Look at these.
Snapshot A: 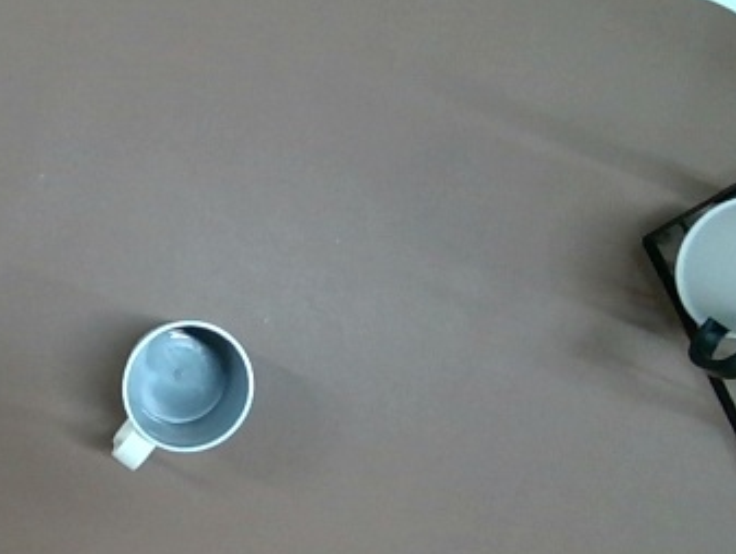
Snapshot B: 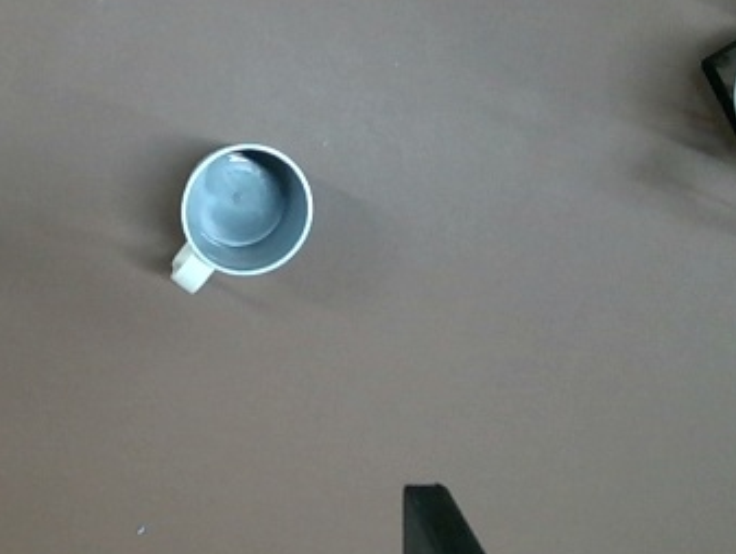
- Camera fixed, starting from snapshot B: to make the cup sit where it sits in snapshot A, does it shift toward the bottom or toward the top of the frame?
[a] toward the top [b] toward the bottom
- [b] toward the bottom
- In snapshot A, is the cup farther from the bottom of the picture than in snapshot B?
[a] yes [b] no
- [b] no
